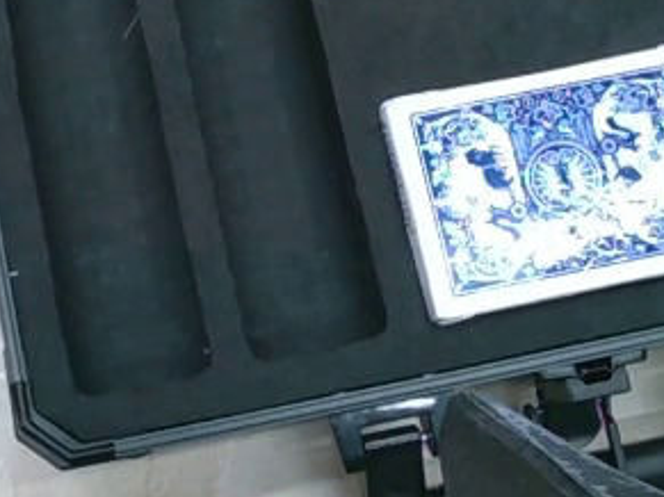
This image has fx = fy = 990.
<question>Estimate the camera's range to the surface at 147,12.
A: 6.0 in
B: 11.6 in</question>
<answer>B: 11.6 in</answer>
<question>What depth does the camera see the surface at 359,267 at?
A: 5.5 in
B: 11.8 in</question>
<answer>B: 11.8 in</answer>
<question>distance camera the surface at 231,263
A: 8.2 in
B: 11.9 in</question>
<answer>B: 11.9 in</answer>
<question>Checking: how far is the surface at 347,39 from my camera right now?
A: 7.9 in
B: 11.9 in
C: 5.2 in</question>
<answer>B: 11.9 in</answer>
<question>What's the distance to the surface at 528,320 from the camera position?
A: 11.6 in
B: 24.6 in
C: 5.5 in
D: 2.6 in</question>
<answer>A: 11.6 in</answer>
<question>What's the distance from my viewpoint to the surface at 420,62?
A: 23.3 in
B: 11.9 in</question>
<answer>B: 11.9 in</answer>
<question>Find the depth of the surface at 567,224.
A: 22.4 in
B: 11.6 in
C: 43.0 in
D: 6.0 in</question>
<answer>B: 11.6 in</answer>
